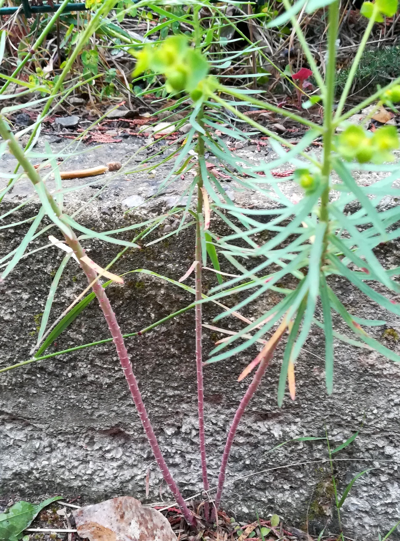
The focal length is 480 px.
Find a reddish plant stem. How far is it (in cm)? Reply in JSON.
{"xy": [130, 380], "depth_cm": 26.9}
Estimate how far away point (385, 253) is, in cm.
31.7
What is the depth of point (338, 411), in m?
0.359
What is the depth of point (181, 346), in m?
0.360
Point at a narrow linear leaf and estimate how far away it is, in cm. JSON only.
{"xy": [327, 335], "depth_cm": 17.9}
